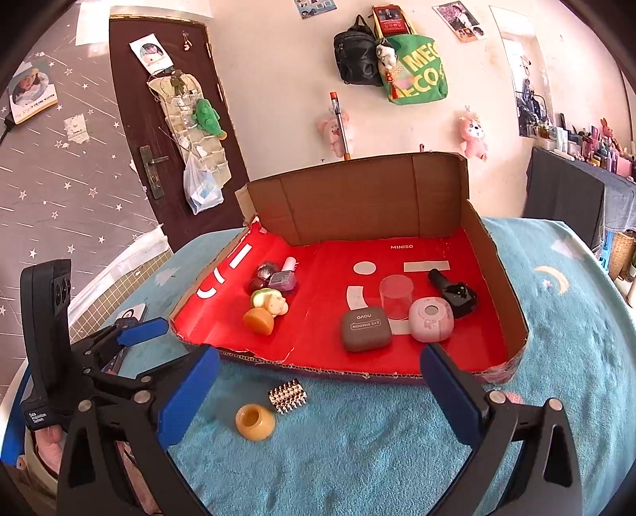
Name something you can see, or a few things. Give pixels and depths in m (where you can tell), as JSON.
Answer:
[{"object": "whole tray", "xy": [505, 294], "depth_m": 0.164}, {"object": "ring", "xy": [254, 422]}]

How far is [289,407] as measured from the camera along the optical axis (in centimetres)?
18.8

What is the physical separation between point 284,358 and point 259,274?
148 mm

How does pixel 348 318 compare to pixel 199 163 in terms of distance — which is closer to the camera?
pixel 348 318

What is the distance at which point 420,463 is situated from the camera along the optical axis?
13.0cm

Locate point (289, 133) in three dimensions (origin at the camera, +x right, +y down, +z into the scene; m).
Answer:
(-0.172, -0.849, 1.273)

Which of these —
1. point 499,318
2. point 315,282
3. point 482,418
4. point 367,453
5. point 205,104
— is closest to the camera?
point 482,418

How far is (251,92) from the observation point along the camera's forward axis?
3.725 ft

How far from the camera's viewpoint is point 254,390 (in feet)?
0.729

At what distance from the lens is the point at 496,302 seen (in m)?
0.187

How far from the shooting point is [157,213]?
0.876 meters

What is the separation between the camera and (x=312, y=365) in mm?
230

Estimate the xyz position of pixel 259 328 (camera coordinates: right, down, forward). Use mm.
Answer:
(-67, 60, 268)

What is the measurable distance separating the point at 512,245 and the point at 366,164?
268 millimetres

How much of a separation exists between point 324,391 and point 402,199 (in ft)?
0.932

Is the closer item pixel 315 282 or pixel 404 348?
pixel 404 348

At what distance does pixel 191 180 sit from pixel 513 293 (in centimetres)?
123.3

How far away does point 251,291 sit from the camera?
34.5 centimetres
